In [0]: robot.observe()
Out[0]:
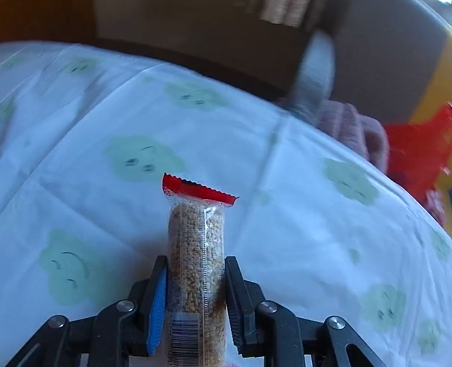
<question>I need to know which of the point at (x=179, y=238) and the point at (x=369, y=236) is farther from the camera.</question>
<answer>the point at (x=369, y=236)</answer>
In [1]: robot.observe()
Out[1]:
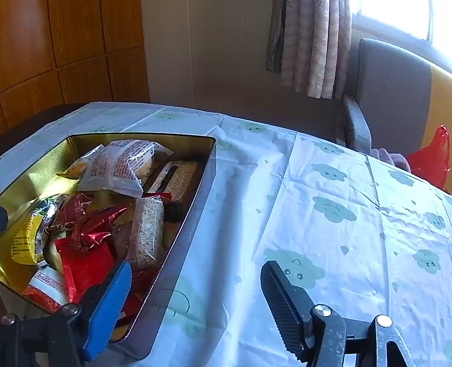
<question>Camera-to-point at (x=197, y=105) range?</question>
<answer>1.623 metres</answer>
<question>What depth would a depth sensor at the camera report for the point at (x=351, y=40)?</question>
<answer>0.852 metres</answer>
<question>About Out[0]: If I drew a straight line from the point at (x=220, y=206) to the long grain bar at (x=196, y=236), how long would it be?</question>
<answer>0.024 metres</answer>
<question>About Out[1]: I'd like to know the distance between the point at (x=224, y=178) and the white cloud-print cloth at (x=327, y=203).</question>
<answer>0.155 metres</answer>
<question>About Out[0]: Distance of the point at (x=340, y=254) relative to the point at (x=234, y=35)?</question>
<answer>1.142 metres</answer>
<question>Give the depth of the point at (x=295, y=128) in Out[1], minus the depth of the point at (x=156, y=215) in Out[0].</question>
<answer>1.234 metres</answer>
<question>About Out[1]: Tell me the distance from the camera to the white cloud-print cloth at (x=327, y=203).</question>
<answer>0.309 metres</answer>
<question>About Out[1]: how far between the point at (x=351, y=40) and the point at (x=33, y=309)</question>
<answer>1.377 metres</answer>
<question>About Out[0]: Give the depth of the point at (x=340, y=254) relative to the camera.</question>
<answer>0.162 metres</answer>
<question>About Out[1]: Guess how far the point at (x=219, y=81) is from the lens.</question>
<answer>1.450 metres</answer>
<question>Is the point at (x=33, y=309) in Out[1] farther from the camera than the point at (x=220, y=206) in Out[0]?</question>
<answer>yes</answer>
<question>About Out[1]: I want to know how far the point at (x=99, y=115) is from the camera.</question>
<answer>0.573 metres</answer>
